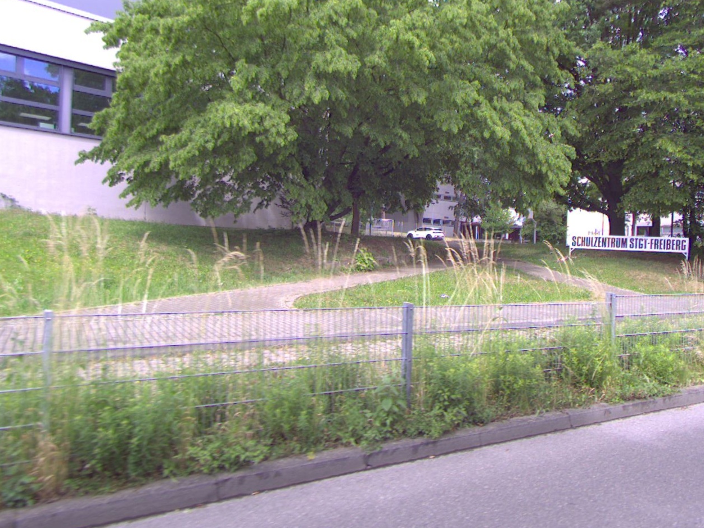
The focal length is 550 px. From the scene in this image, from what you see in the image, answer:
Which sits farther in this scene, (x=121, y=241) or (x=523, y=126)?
(x=523, y=126)

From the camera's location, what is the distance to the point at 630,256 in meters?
19.9

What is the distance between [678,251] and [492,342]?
19108 millimetres

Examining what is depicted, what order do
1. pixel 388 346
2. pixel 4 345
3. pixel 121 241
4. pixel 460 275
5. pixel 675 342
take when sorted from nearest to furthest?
pixel 675 342
pixel 4 345
pixel 388 346
pixel 121 241
pixel 460 275

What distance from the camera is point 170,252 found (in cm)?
1397

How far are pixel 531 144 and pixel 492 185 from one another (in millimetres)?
1568

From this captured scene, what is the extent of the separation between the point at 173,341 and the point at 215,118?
6.61m

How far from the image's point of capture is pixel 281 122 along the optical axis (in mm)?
12660

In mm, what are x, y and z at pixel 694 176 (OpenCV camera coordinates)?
(11064, -2720, 17421)

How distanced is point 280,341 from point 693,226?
17.9 m

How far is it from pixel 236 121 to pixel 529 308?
7.10 m

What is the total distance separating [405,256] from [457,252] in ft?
11.8

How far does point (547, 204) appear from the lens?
59559 millimetres

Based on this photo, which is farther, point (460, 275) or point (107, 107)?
point (107, 107)

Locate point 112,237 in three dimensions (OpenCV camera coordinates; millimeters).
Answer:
(-5858, -630, 13791)

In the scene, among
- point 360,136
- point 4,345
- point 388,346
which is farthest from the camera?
point 360,136

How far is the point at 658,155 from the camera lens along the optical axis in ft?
59.9

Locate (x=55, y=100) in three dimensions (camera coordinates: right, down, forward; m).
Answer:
(-11.02, -5.86, 20.87)

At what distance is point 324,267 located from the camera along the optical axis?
15.1m

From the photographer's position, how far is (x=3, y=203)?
16600 mm

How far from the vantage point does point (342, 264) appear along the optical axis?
51.9ft

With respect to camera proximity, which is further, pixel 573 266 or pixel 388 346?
pixel 573 266

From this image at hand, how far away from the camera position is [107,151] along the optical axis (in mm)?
18887
